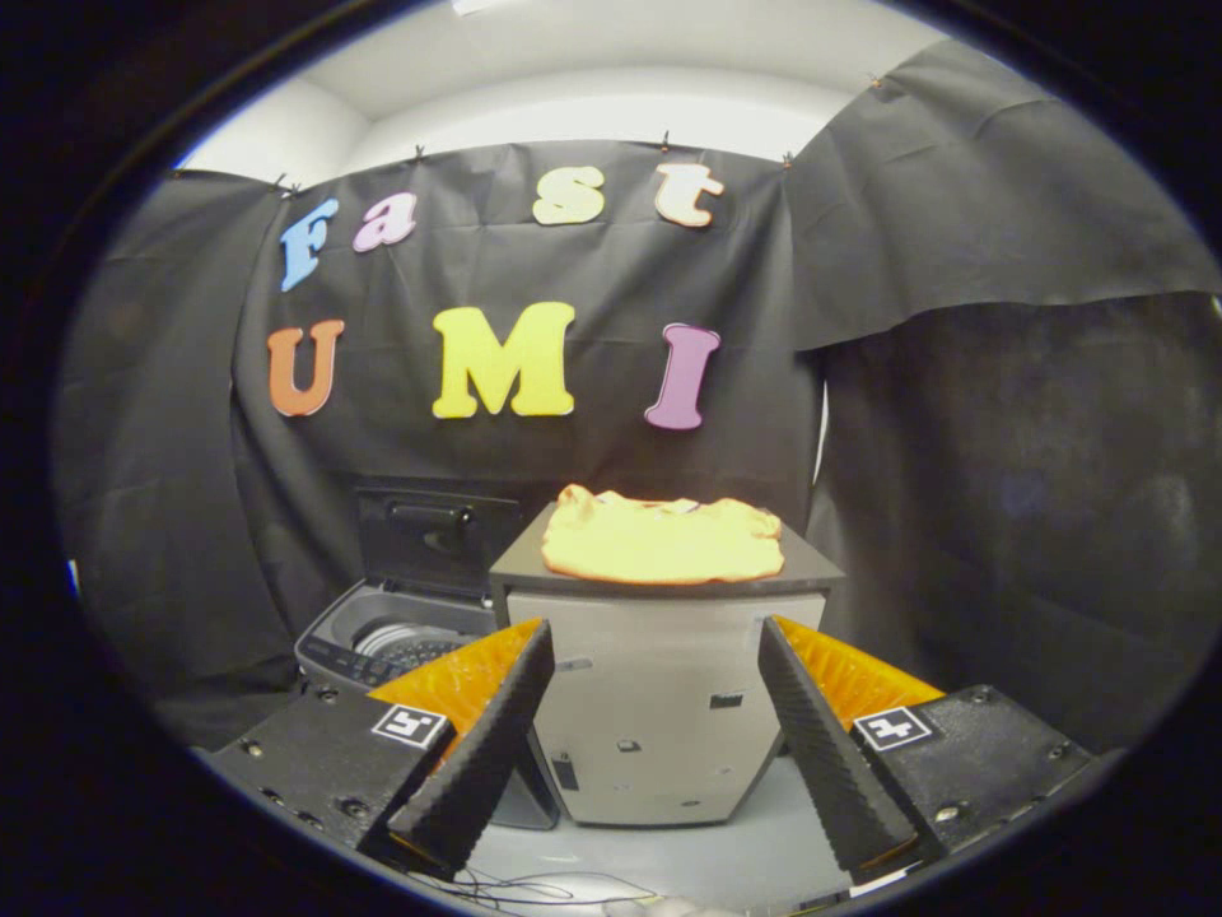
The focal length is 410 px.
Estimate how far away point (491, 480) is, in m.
0.97
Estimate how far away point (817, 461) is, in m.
1.04
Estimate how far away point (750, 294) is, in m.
0.97
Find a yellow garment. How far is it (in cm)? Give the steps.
Position in the image: (618, 539)
Edge pixels: (546, 528), (779, 551)
Span in pixels = √((779 - 546)² + (551 - 528)²) = 234 px
Actual span ≈ 26.8 cm
Depth = focal length · actual span / span in pixels = 410 · 26.8 / 234 = 47.0 cm
